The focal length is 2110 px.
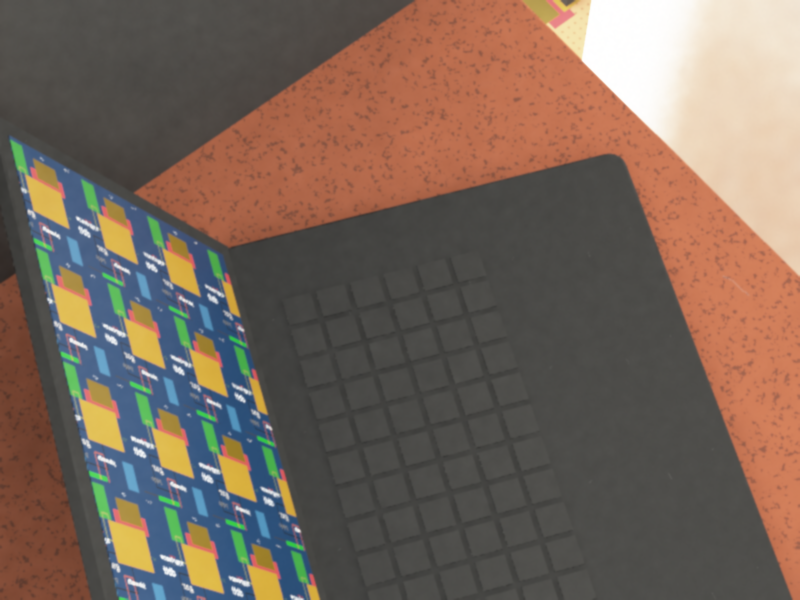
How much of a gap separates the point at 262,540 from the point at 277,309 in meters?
0.157

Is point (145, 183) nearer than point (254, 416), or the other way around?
point (254, 416)

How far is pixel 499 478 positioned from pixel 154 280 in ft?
0.680

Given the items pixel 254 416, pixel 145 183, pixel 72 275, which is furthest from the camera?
pixel 145 183

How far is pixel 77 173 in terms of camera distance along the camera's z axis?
1.026 meters

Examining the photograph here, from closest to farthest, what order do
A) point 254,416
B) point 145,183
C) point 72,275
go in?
1. point 72,275
2. point 254,416
3. point 145,183

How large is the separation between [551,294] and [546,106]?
0.127 m

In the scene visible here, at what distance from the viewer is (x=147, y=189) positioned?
3.885ft

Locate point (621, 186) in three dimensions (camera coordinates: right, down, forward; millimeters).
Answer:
(123, -63, 1174)

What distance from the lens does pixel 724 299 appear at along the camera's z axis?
3.796 feet

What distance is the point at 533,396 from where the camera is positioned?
1.118m

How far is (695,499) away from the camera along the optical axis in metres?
1.093

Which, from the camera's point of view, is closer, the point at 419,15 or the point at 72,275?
the point at 72,275

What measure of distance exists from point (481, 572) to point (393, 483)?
66 mm

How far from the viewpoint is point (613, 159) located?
1181 millimetres

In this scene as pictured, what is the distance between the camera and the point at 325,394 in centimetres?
111.6

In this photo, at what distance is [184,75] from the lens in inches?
44.25

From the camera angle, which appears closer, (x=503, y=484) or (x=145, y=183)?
(x=503, y=484)

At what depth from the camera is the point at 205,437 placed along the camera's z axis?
1.024 m

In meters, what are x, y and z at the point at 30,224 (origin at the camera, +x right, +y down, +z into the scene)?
(-0.168, -0.034, 0.959)

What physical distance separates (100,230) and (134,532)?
172 millimetres

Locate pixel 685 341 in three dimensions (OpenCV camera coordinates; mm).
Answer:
(153, 22, 1133)

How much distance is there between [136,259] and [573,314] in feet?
0.805
